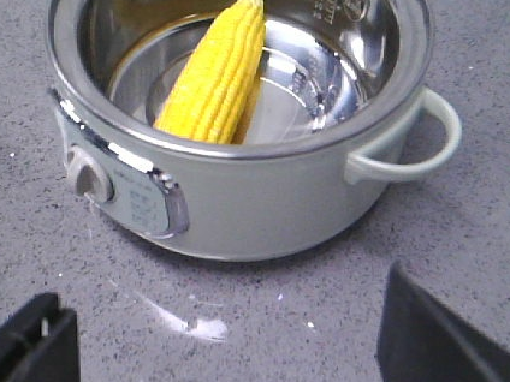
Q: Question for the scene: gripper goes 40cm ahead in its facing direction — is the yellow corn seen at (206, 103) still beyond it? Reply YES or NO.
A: NO
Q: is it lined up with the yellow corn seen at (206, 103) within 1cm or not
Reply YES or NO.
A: NO
